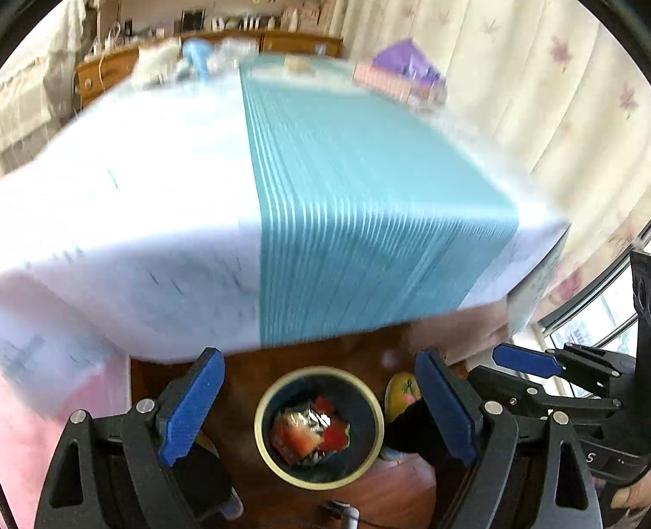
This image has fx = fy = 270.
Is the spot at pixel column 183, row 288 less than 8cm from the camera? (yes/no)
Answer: No
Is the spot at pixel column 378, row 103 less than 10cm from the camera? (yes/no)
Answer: No
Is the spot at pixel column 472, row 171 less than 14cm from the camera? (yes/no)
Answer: No
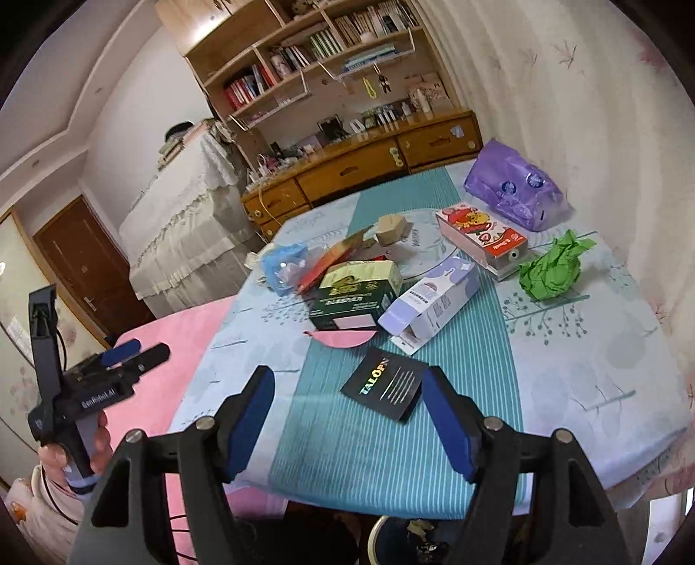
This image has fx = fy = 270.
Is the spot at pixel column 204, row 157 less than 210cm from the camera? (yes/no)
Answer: Yes
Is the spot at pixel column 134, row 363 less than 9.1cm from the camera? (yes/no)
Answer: No
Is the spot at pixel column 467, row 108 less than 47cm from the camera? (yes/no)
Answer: No
